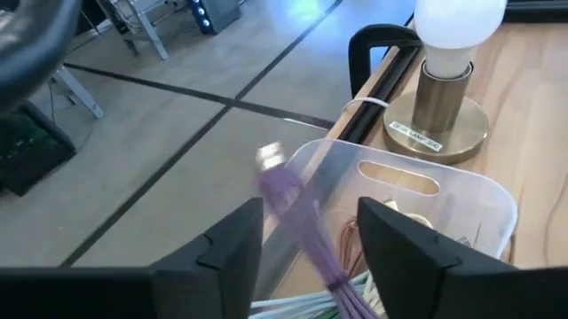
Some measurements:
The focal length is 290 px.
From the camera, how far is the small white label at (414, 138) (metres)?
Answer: Estimated at 0.28m.
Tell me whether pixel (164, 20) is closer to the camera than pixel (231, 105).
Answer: no
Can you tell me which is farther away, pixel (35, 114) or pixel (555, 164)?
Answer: Pixel (35, 114) sits farther back.
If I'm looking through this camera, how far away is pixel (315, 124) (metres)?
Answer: 1.70m from the camera.
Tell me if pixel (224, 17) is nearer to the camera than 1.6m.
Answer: no
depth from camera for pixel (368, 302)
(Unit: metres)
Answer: Around 0.19m.
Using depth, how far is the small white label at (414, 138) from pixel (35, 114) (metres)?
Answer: My estimate is 2.59m.
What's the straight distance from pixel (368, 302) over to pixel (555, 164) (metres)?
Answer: Just about 0.21m.
